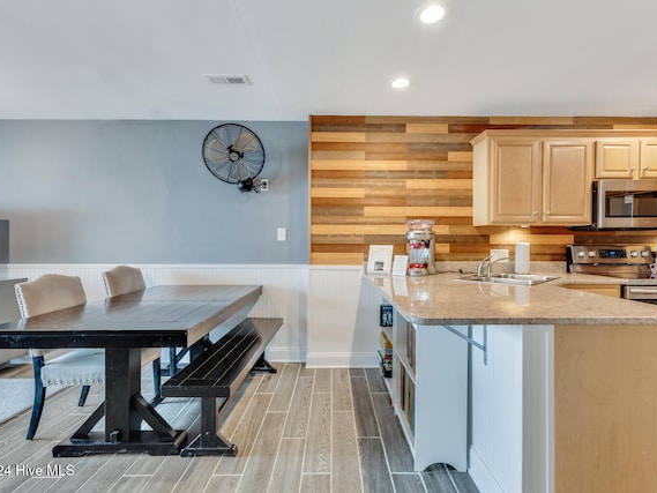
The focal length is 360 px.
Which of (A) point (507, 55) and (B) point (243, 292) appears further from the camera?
(B) point (243, 292)

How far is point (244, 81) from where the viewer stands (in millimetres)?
2608

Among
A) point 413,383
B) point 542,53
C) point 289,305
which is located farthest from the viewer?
point 289,305

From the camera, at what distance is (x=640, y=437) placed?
118 cm

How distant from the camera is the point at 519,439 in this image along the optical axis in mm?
1199

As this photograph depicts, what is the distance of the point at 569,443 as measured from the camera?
1181mm

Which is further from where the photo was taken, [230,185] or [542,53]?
[230,185]

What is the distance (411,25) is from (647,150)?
2.38 metres

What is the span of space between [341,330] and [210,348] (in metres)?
1.22

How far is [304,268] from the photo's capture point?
11.1 feet

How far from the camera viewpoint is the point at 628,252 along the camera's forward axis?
309 centimetres

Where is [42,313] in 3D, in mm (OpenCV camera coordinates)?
(-1552, 364, 1996)

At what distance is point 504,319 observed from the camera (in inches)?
43.5

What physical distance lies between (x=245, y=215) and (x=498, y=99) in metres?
2.37

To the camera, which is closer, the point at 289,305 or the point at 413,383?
the point at 413,383

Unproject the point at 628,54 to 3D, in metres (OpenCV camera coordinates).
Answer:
(1.82, -1.16, 2.13)

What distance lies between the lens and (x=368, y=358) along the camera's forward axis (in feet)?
10.5

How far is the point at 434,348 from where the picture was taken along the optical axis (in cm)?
163

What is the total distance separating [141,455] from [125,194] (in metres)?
2.40

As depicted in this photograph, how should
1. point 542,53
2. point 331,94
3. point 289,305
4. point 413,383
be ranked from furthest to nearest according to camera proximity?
point 289,305
point 331,94
point 542,53
point 413,383

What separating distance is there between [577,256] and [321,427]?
104 inches

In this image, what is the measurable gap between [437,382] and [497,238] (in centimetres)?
202

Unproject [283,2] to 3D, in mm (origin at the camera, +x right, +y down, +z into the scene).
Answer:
(-215, -1173, 1740)
